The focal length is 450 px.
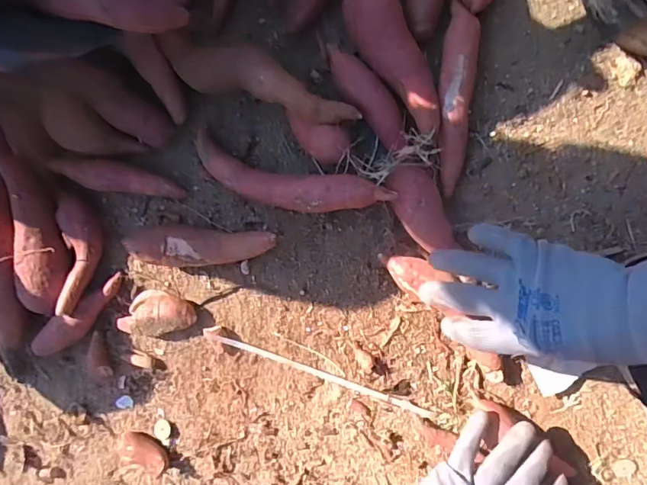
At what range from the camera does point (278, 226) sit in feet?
1.45

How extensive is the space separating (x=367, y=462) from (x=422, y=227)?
0.25 meters

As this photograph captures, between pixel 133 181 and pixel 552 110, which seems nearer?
pixel 552 110

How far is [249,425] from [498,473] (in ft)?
0.81

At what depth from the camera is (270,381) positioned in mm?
460

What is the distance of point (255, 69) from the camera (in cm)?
37.7

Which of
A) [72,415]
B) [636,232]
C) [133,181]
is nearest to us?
[636,232]

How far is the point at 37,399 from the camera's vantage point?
1.703 ft

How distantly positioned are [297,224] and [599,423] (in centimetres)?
33.6

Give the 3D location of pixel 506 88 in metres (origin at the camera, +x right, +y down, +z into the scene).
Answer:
(0.161, -0.135, 0.379)

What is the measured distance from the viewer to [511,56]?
1.235 feet

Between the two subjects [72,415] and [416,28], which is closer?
[416,28]

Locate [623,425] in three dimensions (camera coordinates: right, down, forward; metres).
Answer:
(0.272, 0.166, 0.381)

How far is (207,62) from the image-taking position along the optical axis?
0.40 m

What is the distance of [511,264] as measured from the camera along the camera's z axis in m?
0.30

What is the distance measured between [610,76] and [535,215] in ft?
0.43

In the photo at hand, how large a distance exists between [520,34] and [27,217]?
0.48m

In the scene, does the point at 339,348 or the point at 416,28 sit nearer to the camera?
the point at 416,28

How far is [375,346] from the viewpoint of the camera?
1.411ft

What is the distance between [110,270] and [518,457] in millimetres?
419

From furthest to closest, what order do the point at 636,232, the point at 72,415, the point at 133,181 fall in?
the point at 72,415 > the point at 133,181 > the point at 636,232

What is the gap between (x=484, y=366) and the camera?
387 millimetres

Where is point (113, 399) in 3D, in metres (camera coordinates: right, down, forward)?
(-0.222, 0.168, 0.497)
